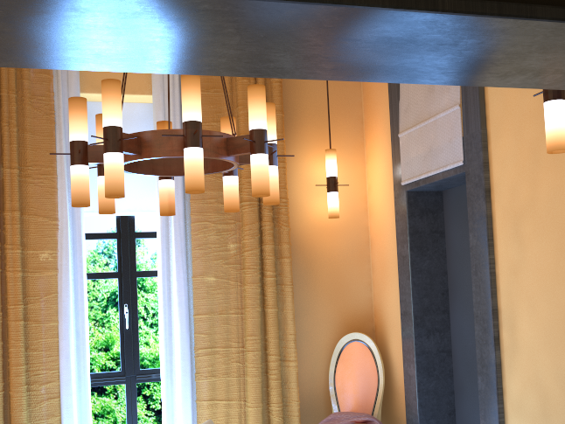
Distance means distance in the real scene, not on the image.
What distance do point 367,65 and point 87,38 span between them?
761 mm

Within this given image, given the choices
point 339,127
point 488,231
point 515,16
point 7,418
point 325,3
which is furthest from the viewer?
point 339,127

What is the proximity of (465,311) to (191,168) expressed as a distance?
2.59 m

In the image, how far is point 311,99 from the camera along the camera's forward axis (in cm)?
624

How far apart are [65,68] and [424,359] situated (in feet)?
12.8

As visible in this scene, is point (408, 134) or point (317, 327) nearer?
point (408, 134)

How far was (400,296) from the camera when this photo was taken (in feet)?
18.4

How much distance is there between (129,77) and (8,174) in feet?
3.78

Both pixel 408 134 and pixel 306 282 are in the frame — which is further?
pixel 306 282

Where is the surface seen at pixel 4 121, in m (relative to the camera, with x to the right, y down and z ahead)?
(-1.89, -0.61, 5.40)

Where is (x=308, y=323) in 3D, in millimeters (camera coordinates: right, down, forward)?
(202, 875, 6023)

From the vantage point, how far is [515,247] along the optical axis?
4211 millimetres

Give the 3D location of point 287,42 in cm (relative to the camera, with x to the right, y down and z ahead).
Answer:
(1, -42, 195)

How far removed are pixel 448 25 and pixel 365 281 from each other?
14.6 ft

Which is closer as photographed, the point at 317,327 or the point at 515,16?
the point at 515,16

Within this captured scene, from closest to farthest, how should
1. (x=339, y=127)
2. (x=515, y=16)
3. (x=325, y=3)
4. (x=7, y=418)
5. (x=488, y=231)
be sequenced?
(x=325, y=3)
(x=515, y=16)
(x=488, y=231)
(x=7, y=418)
(x=339, y=127)

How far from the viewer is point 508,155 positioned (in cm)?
427

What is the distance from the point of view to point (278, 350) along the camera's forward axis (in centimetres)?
572

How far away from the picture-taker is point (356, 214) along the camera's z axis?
623cm

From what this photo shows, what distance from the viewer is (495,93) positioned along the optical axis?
4.40 meters

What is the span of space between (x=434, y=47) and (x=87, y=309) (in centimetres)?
409

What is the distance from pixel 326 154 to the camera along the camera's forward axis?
19.7 feet

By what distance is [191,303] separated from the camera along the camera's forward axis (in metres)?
5.74
